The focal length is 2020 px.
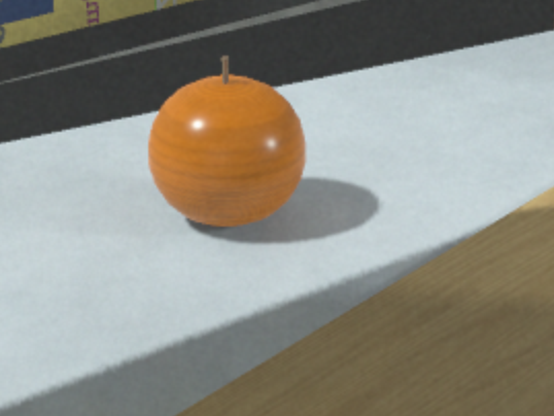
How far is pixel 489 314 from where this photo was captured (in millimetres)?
699

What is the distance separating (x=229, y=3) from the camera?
68.6cm

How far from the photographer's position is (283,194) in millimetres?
758

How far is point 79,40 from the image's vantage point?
2.139 ft

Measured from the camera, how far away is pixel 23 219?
2.568 ft
